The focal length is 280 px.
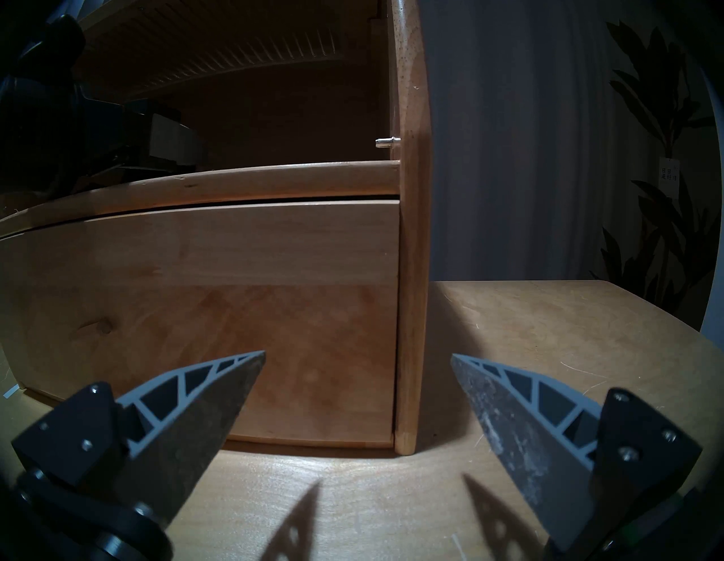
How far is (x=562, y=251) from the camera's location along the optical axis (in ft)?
3.20

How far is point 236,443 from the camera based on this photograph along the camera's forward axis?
0.572 feet

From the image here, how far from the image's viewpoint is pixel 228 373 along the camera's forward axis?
83 millimetres

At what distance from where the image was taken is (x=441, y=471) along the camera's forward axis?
6.07 inches

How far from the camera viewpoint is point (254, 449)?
0.17 meters

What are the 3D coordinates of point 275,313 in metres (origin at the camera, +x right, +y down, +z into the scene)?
(-0.040, 0.017, 0.130)

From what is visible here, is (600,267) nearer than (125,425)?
No

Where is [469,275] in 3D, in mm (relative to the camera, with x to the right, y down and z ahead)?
(421, -10, 1027)

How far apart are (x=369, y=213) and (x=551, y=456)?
0.10 meters

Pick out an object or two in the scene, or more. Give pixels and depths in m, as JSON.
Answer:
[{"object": "counter", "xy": [549, 352], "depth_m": 0.267}]

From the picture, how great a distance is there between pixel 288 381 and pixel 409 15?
0.19m

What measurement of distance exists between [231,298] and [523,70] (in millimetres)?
1204

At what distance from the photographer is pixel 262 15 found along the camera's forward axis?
0.710ft

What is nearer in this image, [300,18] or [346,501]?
[346,501]

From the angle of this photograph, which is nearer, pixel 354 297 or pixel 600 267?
pixel 354 297

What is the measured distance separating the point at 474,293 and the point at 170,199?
1.373 ft

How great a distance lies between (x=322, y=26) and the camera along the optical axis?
9.49 inches

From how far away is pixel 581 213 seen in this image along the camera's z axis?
0.93m
